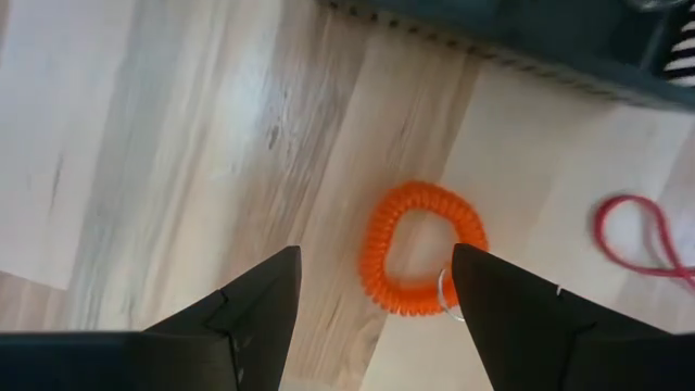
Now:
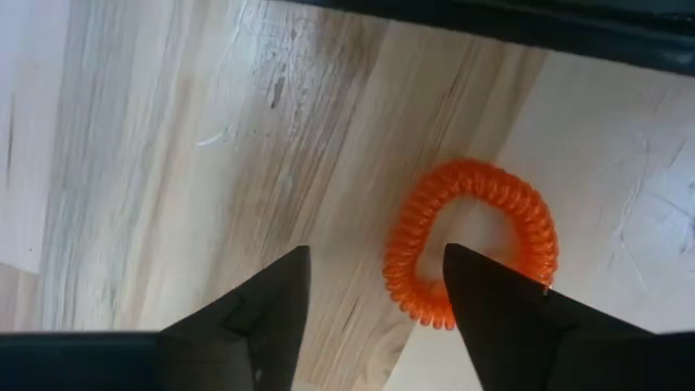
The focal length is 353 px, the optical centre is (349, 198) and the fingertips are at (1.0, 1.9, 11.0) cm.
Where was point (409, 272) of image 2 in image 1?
[380, 271]
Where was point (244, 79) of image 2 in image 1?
[248, 127]
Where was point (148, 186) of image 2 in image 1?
[168, 212]
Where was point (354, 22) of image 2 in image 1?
[330, 84]
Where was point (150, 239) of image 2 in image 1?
[168, 256]
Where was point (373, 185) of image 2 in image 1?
[347, 203]
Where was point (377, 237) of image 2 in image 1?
[353, 243]
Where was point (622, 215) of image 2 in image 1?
[538, 222]
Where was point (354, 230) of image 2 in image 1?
[335, 239]
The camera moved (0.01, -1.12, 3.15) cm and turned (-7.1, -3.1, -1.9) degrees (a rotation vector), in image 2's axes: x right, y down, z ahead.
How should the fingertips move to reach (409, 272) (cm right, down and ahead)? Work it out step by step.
Same point in image 1: (380, 271)
Lens distortion: small
With the camera's turn undone = (380, 271) rotated by (7.1, 3.1, 1.9) degrees = (397, 228)
Shift in y = 228 − 272 = -44 px
Pixels from centre = 228 − 198 = 30 px
Depth = (focal length × move down − pixels from centre × move ahead) / shift = (353 × (-1.12) − 30 × 3.15) / (-44) = (-395.36 − 94.5) / (-44) = -489.86 / (-44) = 11.1 cm
Right of the camera = (x − centre x) × depth / focal length = (409 − 349) × 11.1 / 353 = 1.9 cm
Down from the camera = (y − centre y) × depth / focal length = (272 − 198) × 11.1 / 353 = 2.3 cm
From the fingertips = (right, down, depth) − fingertips = (1.9, 2.3, 11.1) − (1.0, 1.9, 11.0) = (0.9, 0.4, 0.1) cm
Is that point where the fingertips would close? yes
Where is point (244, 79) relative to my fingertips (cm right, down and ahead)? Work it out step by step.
Same point in image 1: (248, 127)
Lens distortion: small
With the camera's turn undone = (248, 127) rotated by (7.1, 3.1, 1.9) degrees = (269, 78)
Shift in x = 269 − 244 = 25 px
Pixels from centre = 269 − 349 = -80 px
Depth = (focal length × move right − pixels from centre × move ahead) / shift = (353 × 0.01 − (-80) × 3.15) / 25 = (3.53 − (-252)) / 25 = 255.53 / 25 = 10.2 cm
Right of the camera = (x − centre x) × depth / focal length = (244 − 349) × 10.2 / 353 = -3.0 cm
Down from the camera = (y − centre y) × depth / focal length = (79 − 198) × 10.2 / 353 = -3.4 cm
From the fingertips = (right, down, depth) − fingertips = (-3.0, -3.4, 10.2) − (1.0, 1.9, 11.0) = (-4.0, -5.3, -0.8) cm
Is that point where the fingertips would close? no
